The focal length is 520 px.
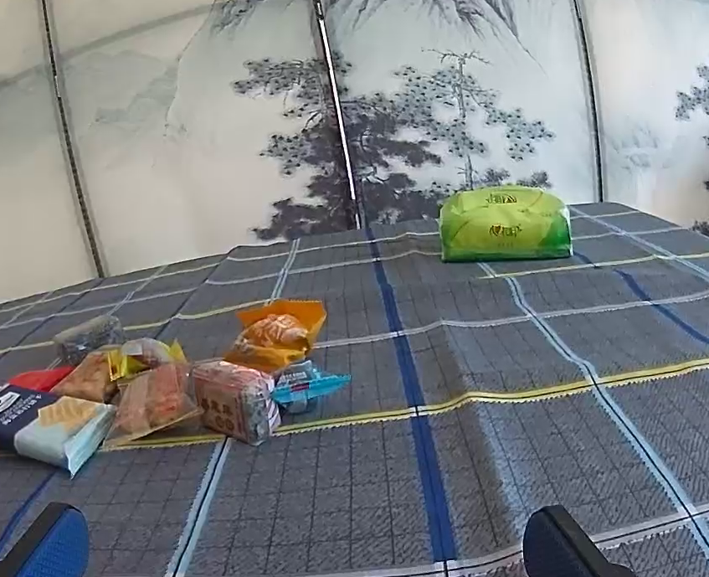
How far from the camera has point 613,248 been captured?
1.646 ft

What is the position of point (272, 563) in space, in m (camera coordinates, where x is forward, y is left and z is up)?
(0.172, 0.030, -0.103)

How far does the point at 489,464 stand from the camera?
0.691ft

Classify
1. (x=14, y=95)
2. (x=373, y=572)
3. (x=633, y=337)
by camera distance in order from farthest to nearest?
(x=14, y=95) > (x=633, y=337) > (x=373, y=572)

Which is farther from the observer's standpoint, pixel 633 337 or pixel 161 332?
pixel 161 332

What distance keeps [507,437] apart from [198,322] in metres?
0.31

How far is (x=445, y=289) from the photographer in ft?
1.44

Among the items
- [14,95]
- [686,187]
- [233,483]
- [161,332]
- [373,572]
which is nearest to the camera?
[373,572]

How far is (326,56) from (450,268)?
0.50m

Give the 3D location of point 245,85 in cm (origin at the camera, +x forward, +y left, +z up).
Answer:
(81.6, 17.6, 35.0)

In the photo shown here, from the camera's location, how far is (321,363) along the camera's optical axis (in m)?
0.34

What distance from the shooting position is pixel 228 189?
870 millimetres

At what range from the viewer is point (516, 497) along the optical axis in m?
0.19

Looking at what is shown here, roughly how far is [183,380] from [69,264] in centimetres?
76.3

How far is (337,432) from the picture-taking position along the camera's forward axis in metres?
0.26

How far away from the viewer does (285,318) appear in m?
0.34

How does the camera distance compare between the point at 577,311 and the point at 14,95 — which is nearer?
the point at 577,311

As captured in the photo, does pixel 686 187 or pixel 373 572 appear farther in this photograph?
pixel 686 187

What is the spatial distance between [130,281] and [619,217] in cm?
68.6

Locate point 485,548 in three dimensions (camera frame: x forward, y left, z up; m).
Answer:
(0.165, -0.049, -0.092)

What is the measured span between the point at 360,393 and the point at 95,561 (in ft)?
0.56

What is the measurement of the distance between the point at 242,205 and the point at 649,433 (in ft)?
2.55

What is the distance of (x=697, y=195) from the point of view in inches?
36.81
